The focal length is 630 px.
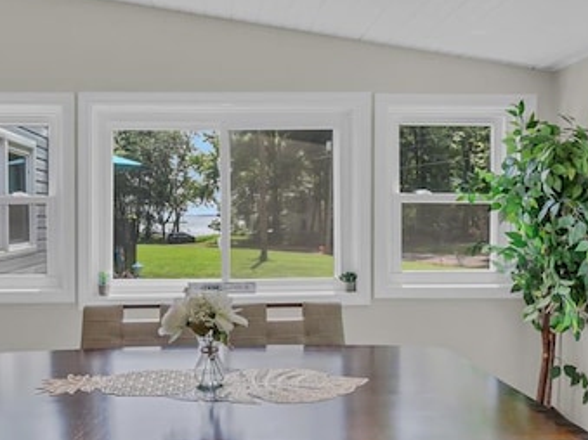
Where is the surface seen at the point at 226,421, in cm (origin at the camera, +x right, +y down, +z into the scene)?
(-18, 55, 167)

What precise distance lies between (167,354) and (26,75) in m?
1.83

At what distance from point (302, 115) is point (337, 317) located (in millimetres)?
1342

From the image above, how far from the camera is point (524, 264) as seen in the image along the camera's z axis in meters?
3.23

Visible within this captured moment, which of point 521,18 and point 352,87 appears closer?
point 521,18

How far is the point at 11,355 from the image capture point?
2481 millimetres

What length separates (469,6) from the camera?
2776 millimetres

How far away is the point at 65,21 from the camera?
3345 mm

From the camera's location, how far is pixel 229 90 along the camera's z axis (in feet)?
11.3

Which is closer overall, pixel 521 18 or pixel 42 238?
pixel 521 18

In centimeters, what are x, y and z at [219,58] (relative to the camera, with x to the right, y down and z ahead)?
(-41, -89, 344)

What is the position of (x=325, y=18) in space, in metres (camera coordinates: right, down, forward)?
(0.15, -1.02, 3.21)

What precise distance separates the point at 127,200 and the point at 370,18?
5.49ft

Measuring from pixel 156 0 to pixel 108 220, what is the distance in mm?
1243

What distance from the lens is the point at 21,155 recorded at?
3.49 m

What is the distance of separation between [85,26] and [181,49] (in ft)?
1.73

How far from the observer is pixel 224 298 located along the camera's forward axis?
6.46 ft

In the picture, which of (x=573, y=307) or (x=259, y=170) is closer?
(x=573, y=307)

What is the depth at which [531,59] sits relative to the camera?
11.4 ft

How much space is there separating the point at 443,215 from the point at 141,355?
205cm

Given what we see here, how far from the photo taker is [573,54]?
331cm
